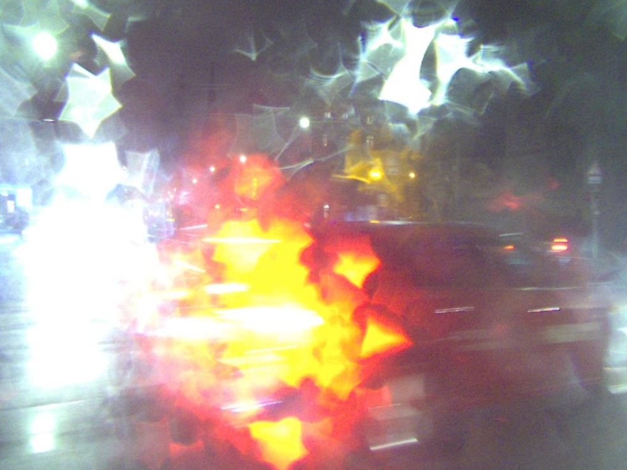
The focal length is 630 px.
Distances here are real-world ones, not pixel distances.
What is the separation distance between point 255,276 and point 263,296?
0.13 meters

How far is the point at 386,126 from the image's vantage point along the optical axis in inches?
1193

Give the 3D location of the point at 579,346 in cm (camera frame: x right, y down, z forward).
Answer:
(208, 85, 557)

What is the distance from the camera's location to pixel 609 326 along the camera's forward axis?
19.4ft

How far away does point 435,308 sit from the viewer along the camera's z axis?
172 inches

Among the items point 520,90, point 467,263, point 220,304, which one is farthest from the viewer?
point 520,90

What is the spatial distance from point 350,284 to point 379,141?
27.0 metres

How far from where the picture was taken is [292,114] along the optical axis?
1151 inches

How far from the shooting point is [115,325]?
8.46 metres

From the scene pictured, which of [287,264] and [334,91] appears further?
[334,91]

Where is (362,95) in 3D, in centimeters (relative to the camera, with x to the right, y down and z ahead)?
(218, -624, 3013)

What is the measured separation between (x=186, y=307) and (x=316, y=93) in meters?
27.2

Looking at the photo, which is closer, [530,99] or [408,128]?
[408,128]

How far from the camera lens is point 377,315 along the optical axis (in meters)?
4.01

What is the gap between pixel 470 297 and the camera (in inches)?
183

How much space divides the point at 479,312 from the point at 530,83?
52.6 metres

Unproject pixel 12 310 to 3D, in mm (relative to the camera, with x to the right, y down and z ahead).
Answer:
(-4696, 1158, 9329)

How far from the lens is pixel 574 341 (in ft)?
18.1

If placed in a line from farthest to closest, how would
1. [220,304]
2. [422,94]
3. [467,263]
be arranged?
[422,94] → [467,263] → [220,304]

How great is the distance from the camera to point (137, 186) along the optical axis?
22367mm

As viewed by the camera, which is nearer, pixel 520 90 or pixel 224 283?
pixel 224 283

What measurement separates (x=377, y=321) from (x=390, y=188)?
26841 millimetres

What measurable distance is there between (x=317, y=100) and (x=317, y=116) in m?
1.02
